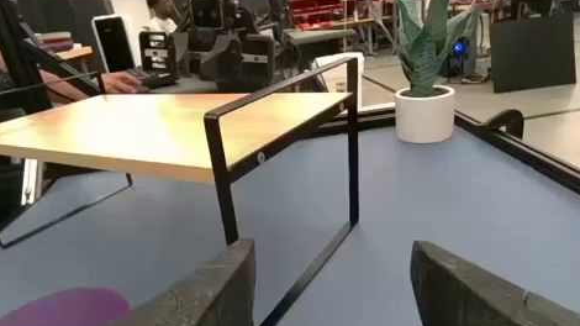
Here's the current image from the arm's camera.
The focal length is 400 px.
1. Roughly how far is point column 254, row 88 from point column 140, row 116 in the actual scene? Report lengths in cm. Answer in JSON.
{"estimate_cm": 20.3}
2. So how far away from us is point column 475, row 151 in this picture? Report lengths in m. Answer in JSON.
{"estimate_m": 0.602}
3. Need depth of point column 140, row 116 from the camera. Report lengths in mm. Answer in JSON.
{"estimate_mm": 417}
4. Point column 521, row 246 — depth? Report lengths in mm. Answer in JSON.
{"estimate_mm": 374}
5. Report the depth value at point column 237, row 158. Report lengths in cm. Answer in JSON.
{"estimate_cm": 25.1}
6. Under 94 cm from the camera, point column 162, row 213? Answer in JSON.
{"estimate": true}
